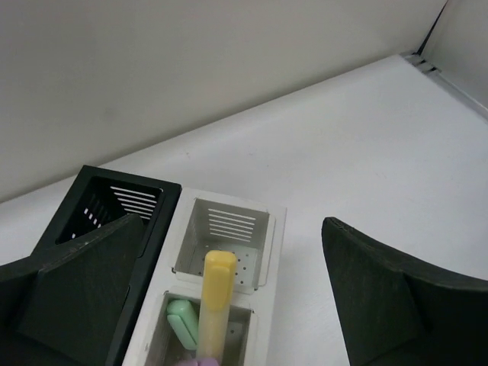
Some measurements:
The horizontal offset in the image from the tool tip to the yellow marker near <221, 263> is 0.009 metres to the left.
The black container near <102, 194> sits 0.228 metres from the gripper's fingertips.
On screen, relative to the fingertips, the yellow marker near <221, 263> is lower.
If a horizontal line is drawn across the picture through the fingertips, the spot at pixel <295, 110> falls above it.
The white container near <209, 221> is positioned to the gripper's left.
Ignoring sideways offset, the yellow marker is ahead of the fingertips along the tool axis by 0.012 metres.
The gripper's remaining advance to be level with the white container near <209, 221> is 0.096 metres.
